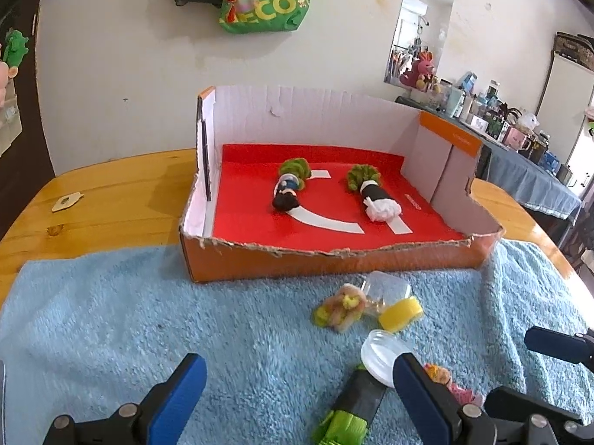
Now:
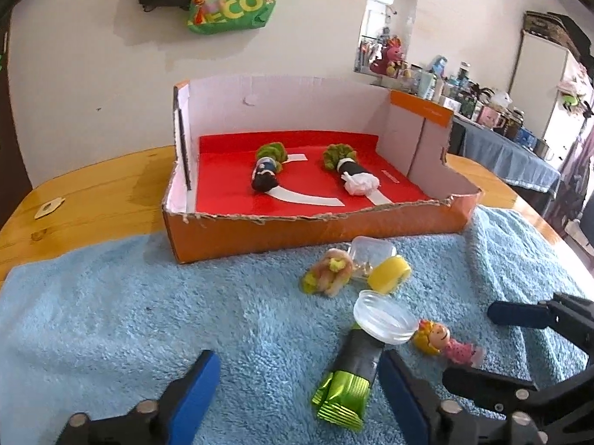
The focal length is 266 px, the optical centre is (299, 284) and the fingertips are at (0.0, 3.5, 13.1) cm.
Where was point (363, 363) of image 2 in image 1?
[363, 404]
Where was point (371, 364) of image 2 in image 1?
[371, 405]
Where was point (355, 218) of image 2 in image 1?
[373, 254]
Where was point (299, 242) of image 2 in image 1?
[315, 270]
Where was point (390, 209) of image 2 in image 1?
[409, 249]
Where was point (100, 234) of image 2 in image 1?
[117, 238]
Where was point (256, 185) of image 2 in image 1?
[276, 203]
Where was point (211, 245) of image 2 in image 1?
[227, 269]
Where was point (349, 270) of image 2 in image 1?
[362, 307]
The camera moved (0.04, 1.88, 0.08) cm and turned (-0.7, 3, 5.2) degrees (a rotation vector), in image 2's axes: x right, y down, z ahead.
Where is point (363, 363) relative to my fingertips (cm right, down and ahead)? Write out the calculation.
Same point in image 1: (363, 404)
Lens distortion: too large to triangulate
Depth ≈ 12.9 cm
Right of the camera ≈ 3.3 cm
Down from the camera ≈ 4.1 cm
From the fingertips = (right, down, depth) − fingertips = (3.3, 4.1, 12.9) − (0.0, 3.5, 13.1) = (3.3, 0.6, -0.2) cm
Between the fingers? maybe
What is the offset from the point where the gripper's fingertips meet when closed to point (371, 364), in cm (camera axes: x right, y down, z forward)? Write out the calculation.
Same point in image 1: (371, 405)
Lens distortion: too large to triangulate
Depth ≈ 13.1 cm
Right of the camera ≈ 3.7 cm
Down from the camera ≈ 4.2 cm
From the fingertips = (right, down, depth) − fingertips = (3.7, 4.2, 13.1) − (0.0, 3.5, 13.1) = (3.7, 0.7, 0.0) cm
Between the fingers? maybe
